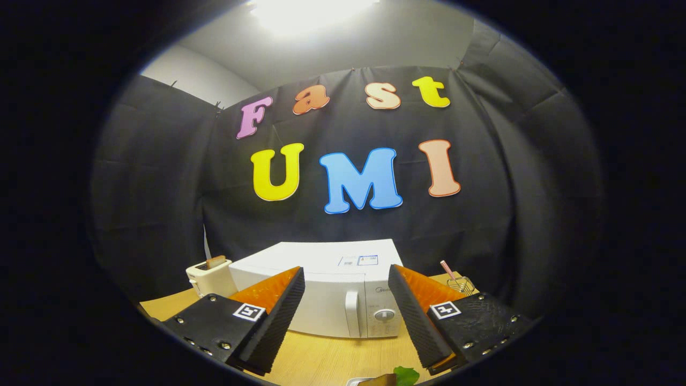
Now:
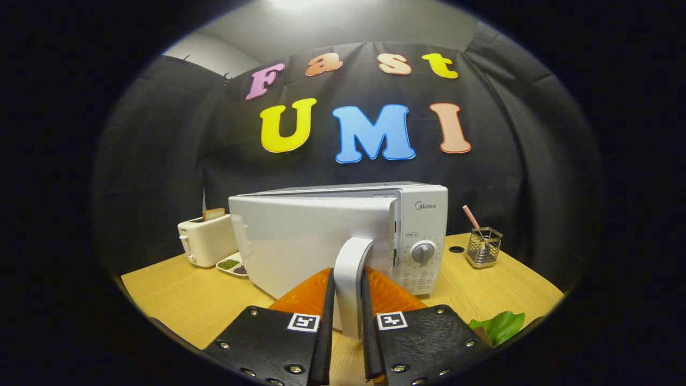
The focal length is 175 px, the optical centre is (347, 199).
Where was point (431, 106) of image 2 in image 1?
[420, 145]
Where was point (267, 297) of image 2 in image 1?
hidden
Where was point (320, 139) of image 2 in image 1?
[310, 188]
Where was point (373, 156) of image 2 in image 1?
[360, 206]
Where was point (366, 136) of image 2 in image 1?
[354, 186]
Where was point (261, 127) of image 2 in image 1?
[253, 172]
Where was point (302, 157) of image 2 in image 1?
[294, 205]
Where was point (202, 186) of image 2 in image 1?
[203, 224]
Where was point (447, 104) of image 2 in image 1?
[437, 141]
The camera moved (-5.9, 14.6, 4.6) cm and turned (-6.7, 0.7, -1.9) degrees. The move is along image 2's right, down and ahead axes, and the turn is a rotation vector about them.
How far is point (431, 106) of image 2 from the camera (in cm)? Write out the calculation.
Match in image 1: (420, 145)
Lens distortion: too large to triangulate
Depth ≈ 63.4 cm
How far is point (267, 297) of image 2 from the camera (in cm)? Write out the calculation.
Match in image 1: hidden, so can't triangulate
Depth ≈ 30.1 cm
